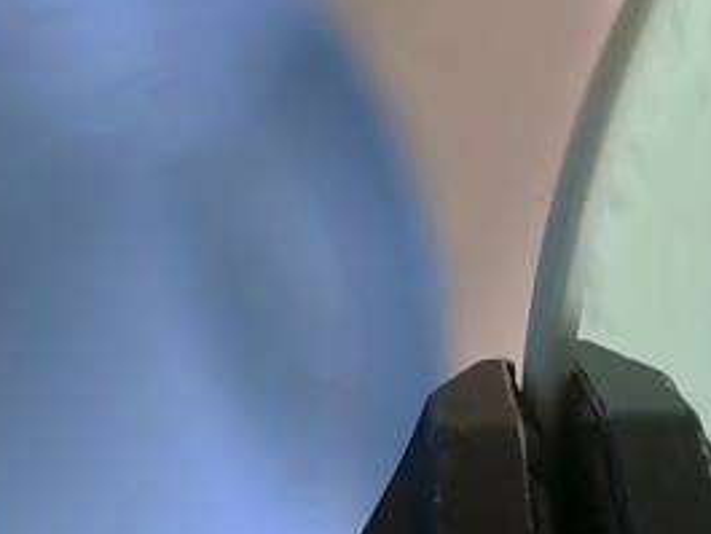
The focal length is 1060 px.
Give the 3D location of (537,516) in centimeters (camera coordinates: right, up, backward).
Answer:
(1.3, -1.7, -7.1)

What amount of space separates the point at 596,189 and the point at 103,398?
0.293 feet

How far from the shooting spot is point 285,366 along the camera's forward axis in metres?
0.185

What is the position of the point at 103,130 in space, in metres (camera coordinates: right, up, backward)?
(-0.034, 0.019, -0.149)

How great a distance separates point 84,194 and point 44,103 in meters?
0.014

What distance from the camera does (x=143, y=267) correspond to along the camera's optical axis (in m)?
0.158

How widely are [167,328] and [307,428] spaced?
0.131 feet

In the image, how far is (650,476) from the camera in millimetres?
71

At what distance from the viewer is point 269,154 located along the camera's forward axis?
176mm

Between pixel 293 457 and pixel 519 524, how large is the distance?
12.4 cm

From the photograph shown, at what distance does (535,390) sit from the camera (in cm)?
8.6

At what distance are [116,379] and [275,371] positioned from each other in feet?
0.114

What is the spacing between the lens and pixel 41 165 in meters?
0.141

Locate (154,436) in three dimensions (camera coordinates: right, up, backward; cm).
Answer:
(-3.1, -2.6, -16.3)

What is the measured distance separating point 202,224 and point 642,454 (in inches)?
4.13

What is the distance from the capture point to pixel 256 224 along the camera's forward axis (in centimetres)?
17.5

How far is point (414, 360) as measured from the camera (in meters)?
0.206

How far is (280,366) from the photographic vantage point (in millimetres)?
184
